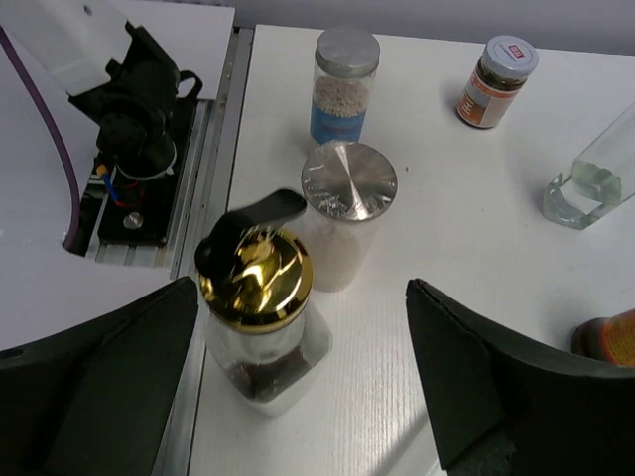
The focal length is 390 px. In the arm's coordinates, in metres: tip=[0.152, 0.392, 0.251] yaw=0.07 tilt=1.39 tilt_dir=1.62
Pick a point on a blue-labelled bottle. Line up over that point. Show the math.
Blue-labelled bottle: at (347, 50)
Going straight down, the gripper lands at: (286, 383)
Error right in the image ~ 0.039 m
Error up in the image ~ 0.261 m
Image right, in the arm's axes = (cos(yaw), sin(yaw)) = (cos(0.07), sin(0.07)) = (0.998, 0.070)
Image up, in the arm's axes = (-sin(yaw), cos(yaw)) = (-0.070, 0.998)
Move = error right * image right + error up * image up = 0.039 * (0.998, 0.070) + 0.261 * (-0.070, 0.998) = (0.021, 0.263) m
Goal = tip + move = (0.152, 0.392) + (0.021, 0.263) = (0.173, 0.655) m
Length of the move = sqrt(0.021**2 + 0.263**2) = 0.264 m
Lined up before moving (within 0.02 m)? 0.264 >= 0.02, so no
